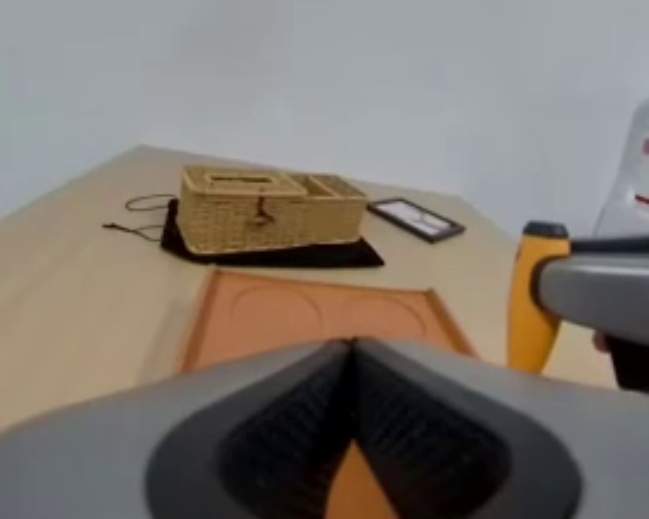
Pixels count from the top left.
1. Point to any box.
(259, 214)
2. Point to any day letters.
no day letters in view
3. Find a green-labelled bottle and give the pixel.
not in view
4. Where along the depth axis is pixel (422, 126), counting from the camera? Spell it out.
ninety-seven centimetres
